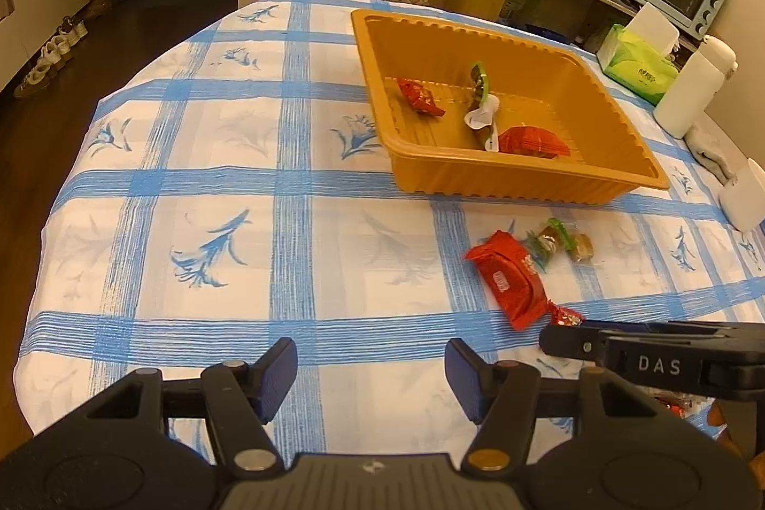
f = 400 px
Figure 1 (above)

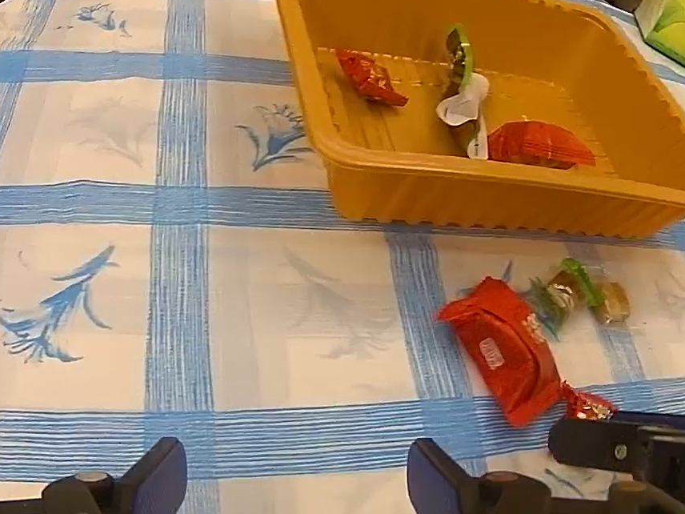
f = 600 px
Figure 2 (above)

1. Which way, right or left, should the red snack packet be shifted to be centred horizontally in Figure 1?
left
